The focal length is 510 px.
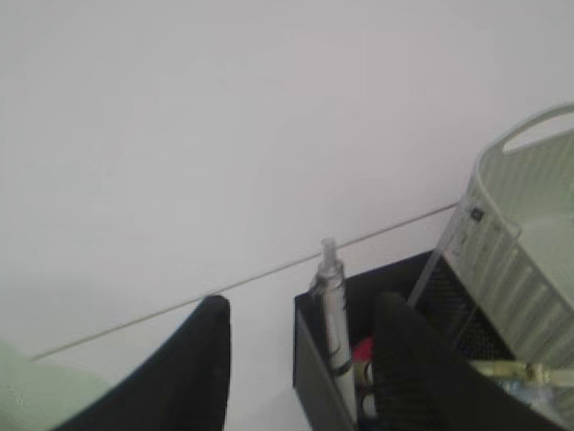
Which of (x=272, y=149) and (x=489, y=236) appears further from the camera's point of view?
(x=272, y=149)

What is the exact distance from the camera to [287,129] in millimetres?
430

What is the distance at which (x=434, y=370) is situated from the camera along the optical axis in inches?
3.37

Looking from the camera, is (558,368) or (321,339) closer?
(321,339)

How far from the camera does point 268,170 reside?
0.403 m

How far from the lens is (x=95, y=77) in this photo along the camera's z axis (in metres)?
0.465

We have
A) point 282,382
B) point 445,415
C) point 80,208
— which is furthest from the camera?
point 80,208

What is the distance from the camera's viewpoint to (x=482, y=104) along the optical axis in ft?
1.492

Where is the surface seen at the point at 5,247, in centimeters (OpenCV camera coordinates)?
(-19.1, 2.1, 35.6)

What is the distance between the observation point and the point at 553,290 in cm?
24.0

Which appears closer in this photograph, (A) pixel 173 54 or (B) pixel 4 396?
(B) pixel 4 396

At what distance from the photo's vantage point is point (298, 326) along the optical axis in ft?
0.720

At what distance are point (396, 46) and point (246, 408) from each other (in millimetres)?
372

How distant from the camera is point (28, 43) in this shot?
0.492 metres

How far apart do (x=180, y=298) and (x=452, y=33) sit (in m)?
0.385

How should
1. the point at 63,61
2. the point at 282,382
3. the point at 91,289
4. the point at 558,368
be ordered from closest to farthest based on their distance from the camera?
1. the point at 558,368
2. the point at 282,382
3. the point at 91,289
4. the point at 63,61

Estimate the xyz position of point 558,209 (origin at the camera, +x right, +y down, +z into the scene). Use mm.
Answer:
(200, -4, 377)

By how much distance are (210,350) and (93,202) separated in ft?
1.025

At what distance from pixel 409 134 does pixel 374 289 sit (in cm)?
23.1

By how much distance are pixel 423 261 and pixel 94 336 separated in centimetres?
20.6

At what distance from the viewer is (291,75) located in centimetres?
47.3

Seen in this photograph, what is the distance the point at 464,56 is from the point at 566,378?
1.248ft

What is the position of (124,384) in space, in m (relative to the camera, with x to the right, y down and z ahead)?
(-0.026, 0.027, 0.083)
